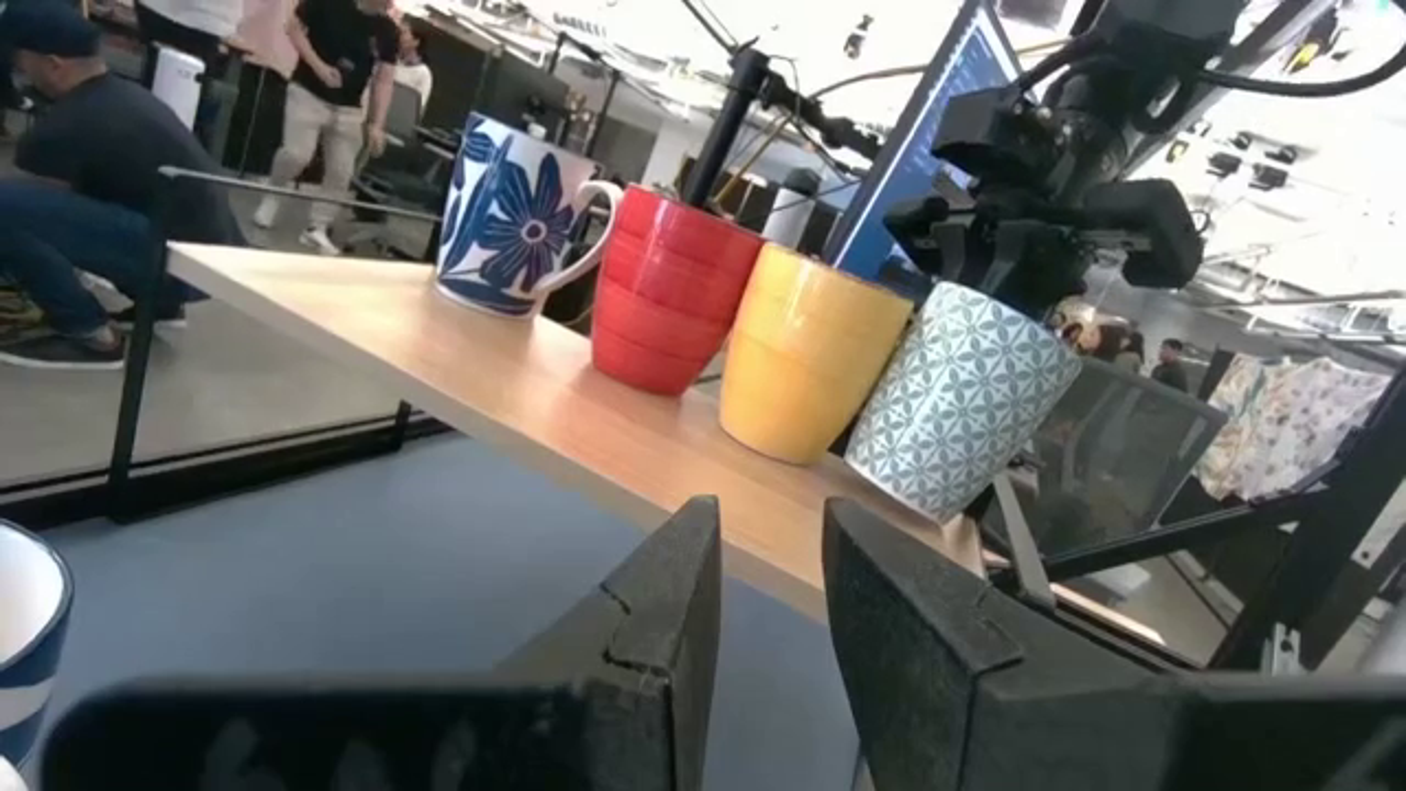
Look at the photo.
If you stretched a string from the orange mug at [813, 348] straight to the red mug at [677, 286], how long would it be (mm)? 83 mm
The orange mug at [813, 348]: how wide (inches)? About 3.1 in, judging by the image.
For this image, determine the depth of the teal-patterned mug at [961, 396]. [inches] I'd estimate 13.1 in.
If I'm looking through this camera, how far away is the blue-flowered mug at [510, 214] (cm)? Approximately 41.8 cm.
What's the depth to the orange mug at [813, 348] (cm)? That's 35.4 cm.
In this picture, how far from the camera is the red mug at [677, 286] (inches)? Somewhere near 15.1 in.
